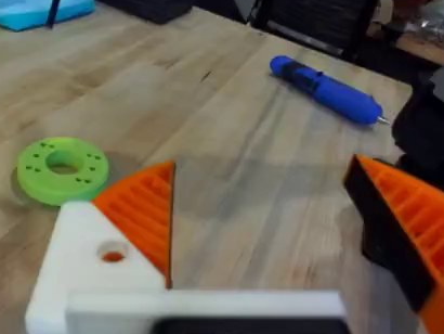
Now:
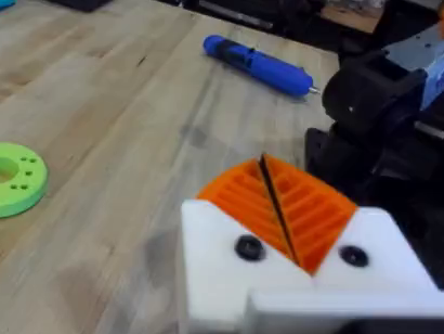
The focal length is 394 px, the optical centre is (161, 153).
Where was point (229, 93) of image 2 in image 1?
[291, 115]
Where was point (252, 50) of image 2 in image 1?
[321, 74]
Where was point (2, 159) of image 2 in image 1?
[70, 153]
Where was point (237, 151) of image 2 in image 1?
[296, 172]
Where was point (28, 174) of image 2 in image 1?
[92, 169]
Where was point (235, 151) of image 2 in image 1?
[293, 172]
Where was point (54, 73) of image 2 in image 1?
[123, 79]
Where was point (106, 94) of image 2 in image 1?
[170, 104]
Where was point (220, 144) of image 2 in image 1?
[278, 164]
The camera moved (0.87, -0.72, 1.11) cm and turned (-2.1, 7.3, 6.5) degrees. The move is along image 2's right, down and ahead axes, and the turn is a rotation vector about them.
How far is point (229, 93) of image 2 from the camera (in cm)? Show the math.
Match in image 1: (291, 115)
Lens distortion: small
With the camera's turn undone = (291, 115) rotated by (2.1, -7.3, -6.5) degrees = (232, 91)
Disparity in x = 232 - 229 = 3 px, too small to triangulate
Estimated depth ≈ 62.1 cm
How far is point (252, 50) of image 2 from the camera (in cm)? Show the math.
Match in image 1: (321, 74)
Lens distortion: small
With the camera's turn undone = (321, 74) rotated by (2.1, -7.3, -6.5) degrees = (256, 48)
Disparity in x = 256 - 252 = 4 px, too small to triangulate
Estimated depth ≈ 67.3 cm
